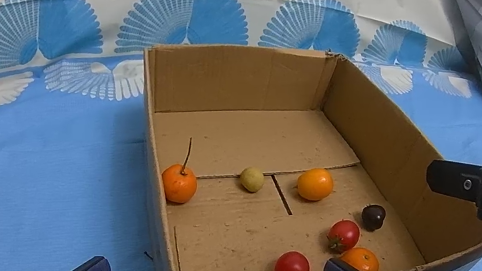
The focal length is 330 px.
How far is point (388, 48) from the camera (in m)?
0.751
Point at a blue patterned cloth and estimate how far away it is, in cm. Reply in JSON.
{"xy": [31, 186], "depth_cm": 36.8}
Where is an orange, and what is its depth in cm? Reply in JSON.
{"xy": [314, 185], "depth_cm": 35.0}
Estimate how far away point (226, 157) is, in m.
0.400
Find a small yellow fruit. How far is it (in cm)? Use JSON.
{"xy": [251, 178], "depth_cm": 36.0}
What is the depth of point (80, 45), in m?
0.550
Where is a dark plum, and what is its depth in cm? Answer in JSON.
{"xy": [373, 217], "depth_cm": 32.7}
